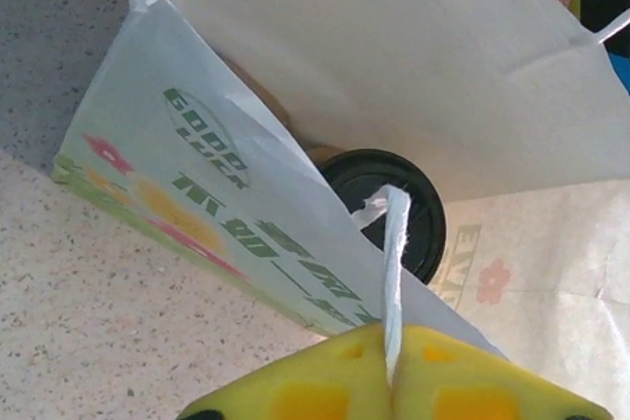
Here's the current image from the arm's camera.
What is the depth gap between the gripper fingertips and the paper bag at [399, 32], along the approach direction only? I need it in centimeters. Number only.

19.3

